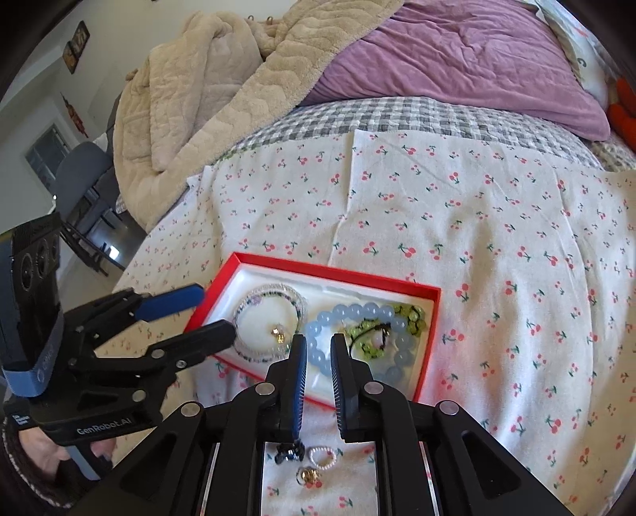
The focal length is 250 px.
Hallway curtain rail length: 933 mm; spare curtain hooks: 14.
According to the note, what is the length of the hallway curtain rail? The hallway curtain rail is 933 mm long.
From where the camera is, is the point at (450, 461) the more distant one compared to the point at (485, 213)? Format: JSON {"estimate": false}
Depth-wise, which is further back, the point at (132, 369) or the beige blanket seen at (222, 87)? Format: JSON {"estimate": "beige blanket seen at (222, 87)"}
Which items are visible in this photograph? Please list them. The photograph shows a red-rimmed box, beaded bracelets, small pieces of jewellery, a floral cloth, a beige blanket, a purple pillow, a dark chair and black gripper equipment.
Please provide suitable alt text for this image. A black two-fingered gripper is positioned in front of a red-rimmed box containing bracelets on a floral-patterned bed.
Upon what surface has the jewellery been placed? A bed with a floral-patterned cover.
